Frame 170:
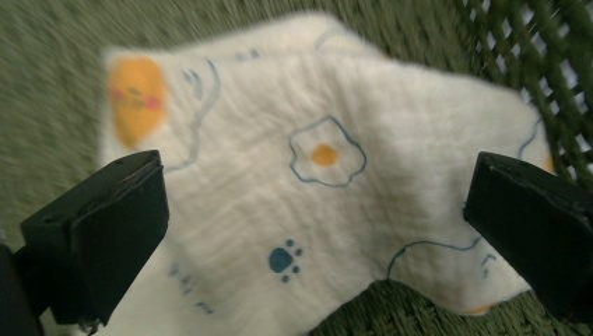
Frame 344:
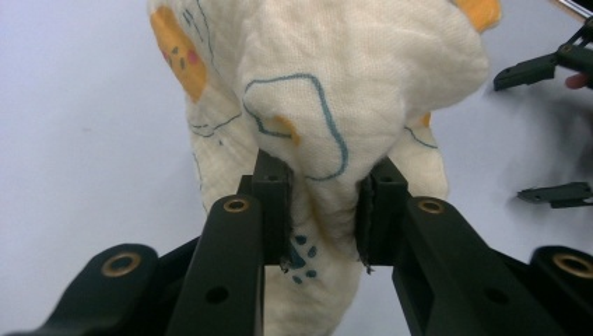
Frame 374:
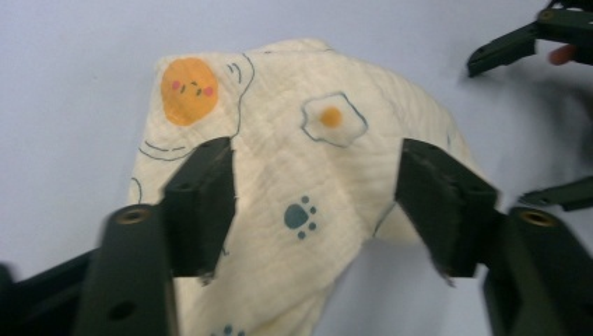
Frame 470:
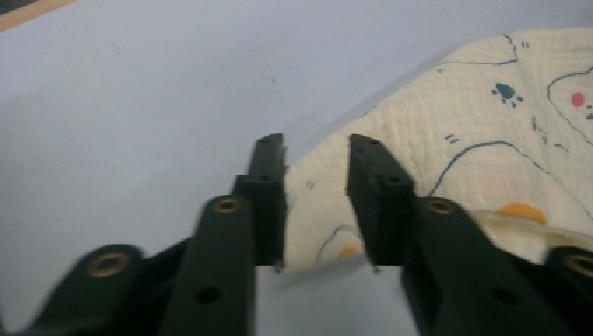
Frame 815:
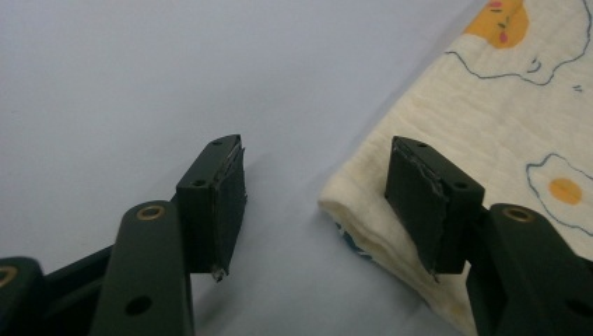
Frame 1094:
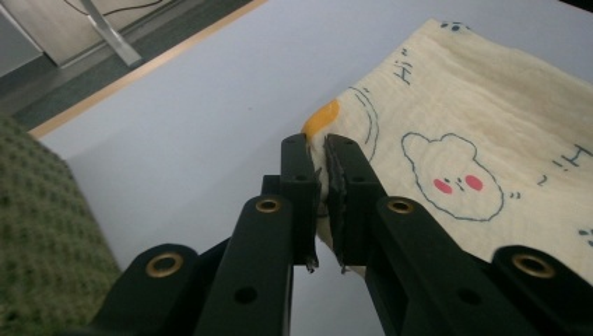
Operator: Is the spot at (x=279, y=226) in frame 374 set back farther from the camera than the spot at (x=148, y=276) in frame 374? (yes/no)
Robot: Yes.
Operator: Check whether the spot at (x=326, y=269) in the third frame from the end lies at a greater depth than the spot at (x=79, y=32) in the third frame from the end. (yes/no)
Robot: No.
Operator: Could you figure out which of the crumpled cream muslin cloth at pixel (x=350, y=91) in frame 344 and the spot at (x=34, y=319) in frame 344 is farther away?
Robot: I'd go with the spot at (x=34, y=319) in frame 344.
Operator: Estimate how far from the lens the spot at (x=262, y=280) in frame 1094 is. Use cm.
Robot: Roughly 5.5cm from the viewpoint.
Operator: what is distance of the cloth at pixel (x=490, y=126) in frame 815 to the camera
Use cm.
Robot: Depth: 12.8cm.
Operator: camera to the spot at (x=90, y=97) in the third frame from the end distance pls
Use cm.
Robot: About 17.9cm from the camera.
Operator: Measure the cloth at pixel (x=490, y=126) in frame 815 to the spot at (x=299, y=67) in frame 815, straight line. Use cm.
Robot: Roughly 8.6cm in a straight line.
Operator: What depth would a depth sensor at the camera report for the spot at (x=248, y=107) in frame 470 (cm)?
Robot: I'd say 17.9cm.
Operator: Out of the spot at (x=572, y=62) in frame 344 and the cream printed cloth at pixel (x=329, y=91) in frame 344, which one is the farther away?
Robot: I'd go with the spot at (x=572, y=62) in frame 344.
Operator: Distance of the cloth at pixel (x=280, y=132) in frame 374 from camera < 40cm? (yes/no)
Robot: Yes.
